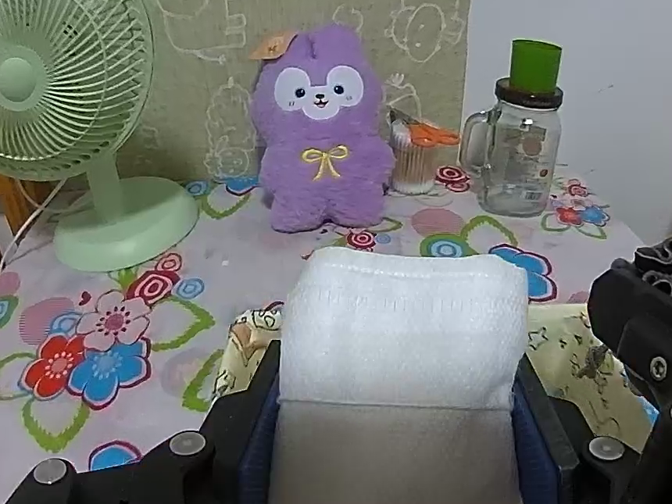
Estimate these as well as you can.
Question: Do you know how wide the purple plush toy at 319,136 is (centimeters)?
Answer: I'd estimate 12.5 centimeters.

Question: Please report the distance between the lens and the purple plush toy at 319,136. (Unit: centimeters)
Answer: Somewhere near 44.7 centimeters.

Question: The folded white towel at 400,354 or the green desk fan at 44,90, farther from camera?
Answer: The green desk fan.

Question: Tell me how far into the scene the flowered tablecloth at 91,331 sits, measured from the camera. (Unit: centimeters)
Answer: Somewhere near 33.3 centimeters.

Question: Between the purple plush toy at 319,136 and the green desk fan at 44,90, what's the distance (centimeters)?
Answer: Just about 25.4 centimeters.

